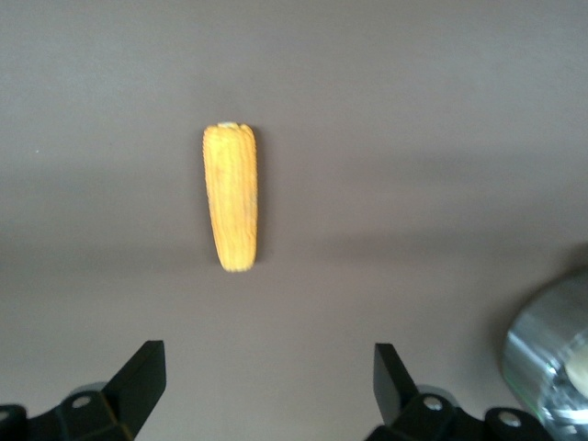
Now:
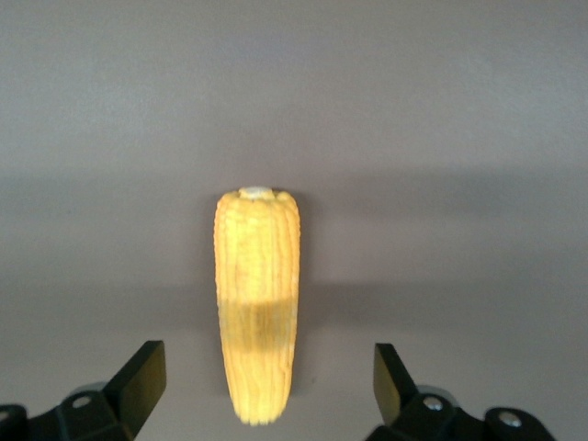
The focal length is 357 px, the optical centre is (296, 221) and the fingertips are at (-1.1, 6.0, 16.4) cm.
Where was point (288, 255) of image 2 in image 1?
[247, 161]
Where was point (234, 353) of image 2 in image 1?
[218, 222]
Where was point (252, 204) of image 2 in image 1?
[224, 130]
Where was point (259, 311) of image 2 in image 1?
[232, 195]
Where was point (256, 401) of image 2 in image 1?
[233, 253]
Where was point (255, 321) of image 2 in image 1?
[230, 201]
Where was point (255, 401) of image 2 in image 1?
[233, 253]
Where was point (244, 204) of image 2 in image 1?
[219, 130]
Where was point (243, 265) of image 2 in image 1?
[221, 166]
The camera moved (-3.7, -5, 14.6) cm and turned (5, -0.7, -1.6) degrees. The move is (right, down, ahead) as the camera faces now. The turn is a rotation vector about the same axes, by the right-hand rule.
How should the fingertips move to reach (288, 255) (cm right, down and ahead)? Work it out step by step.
Match in image 1: (247, 161)
Lens distortion: small
Without the rotation = (247, 161) rotated by (-5, 0.7, 1.6) degrees = (253, 191)
Disparity in y = 191 - 255 = -64 px
Pixels from centre = 191 - 221 = -30 px
Depth = (focal length · move down - pixels from centre · move ahead) / disparity = (357 · (-5) - (-30) · 14.6) / (-64) = (-1785 - (-438)) / (-64) = -1347 / (-64) = 21.0 cm
Right of the camera = (x - centre x) · depth / focal length = (288 - 296) · 21.0 / 357 = -0.5 cm
Down from the camera = (y - centre y) · depth / focal length = (255 - 221) · 21.0 / 357 = 2.0 cm
From the fingertips = (right, down, depth) - fingertips = (-0.5, 2.0, 21.0) - (-1.1, 6.0, 16.4) = (0.6, -4.0, 4.6) cm
If I closed now, would that point be between the fingertips? no
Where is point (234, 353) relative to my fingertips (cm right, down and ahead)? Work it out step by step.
Match in image 1: (218, 222)
Lens distortion: small
Without the rotation = (218, 222) rotated by (-5, 0.7, 1.6) degrees = (222, 251)
Disparity in y = 251 - 353 = -102 px
Pixels from centre = 251 - 221 = 30 px
Depth = (focal length · move down - pixels from centre · move ahead) / disparity = (357 · (-5) - 30 · 14.6) / (-102) = (-1785 - 438) / (-102) = -2223 / (-102) = 21.8 cm
Right of the camera = (x - centre x) · depth / focal length = (234 - 296) · 21.8 / 357 = -3.8 cm
Down from the camera = (y - centre y) · depth / focal length = (353 - 221) · 21.8 / 357 = 8.1 cm
From the fingertips = (right, down, depth) - fingertips = (-3.8, 8.1, 21.8) - (-1.1, 6.0, 16.4) = (-2.7, 2.1, 5.4) cm
If I closed now, would that point be between the fingertips? no
